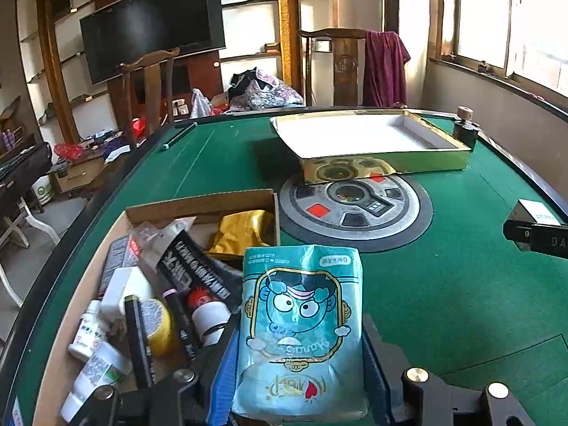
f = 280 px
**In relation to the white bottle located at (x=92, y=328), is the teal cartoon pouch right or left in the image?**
right

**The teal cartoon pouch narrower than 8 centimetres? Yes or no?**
yes

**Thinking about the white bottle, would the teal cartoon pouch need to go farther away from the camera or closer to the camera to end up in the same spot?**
farther

